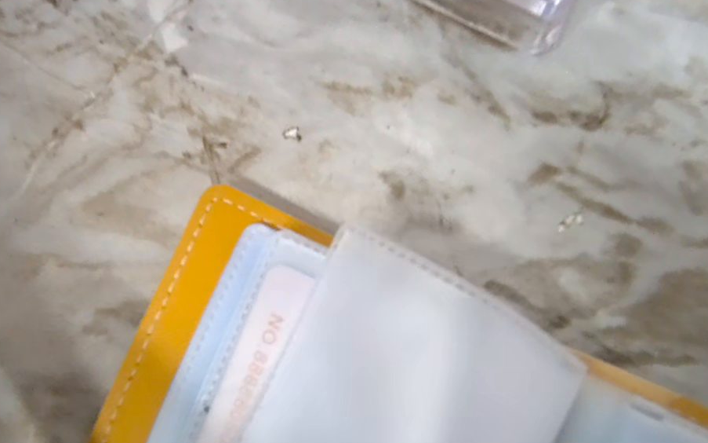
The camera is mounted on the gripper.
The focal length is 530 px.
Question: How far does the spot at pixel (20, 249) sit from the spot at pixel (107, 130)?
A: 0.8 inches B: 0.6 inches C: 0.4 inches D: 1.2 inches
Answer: D

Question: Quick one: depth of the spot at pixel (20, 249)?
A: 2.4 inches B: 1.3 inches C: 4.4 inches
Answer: C

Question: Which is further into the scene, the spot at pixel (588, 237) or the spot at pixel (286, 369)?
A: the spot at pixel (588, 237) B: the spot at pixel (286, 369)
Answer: A

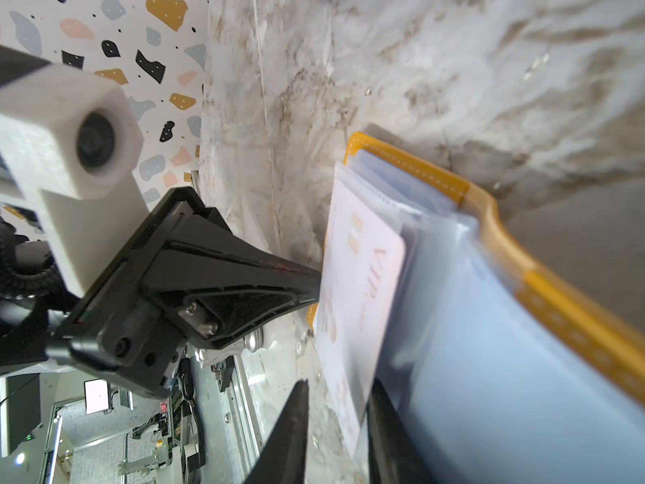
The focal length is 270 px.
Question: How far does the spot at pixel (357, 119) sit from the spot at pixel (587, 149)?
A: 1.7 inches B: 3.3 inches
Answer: B

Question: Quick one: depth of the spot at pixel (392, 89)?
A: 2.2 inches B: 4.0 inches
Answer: B

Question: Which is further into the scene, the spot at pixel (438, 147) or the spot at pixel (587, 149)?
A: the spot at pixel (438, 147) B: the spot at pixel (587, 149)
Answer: A

